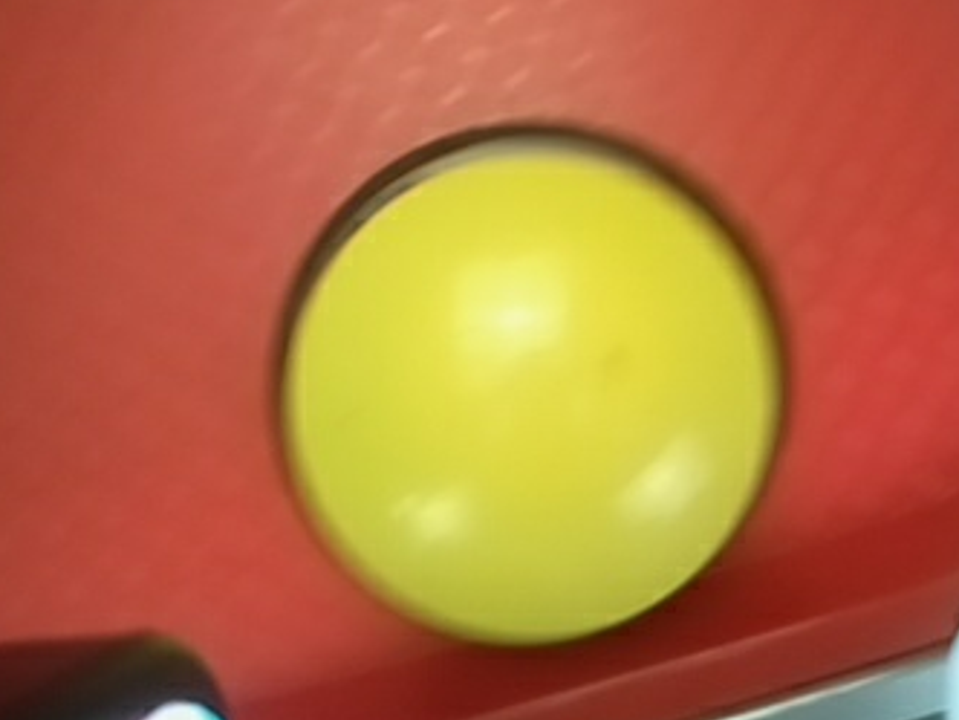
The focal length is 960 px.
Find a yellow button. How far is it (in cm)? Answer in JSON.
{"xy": [532, 377], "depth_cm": 13.6}
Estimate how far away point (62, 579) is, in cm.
16.9
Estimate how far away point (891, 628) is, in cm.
16.3
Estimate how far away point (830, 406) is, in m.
0.17
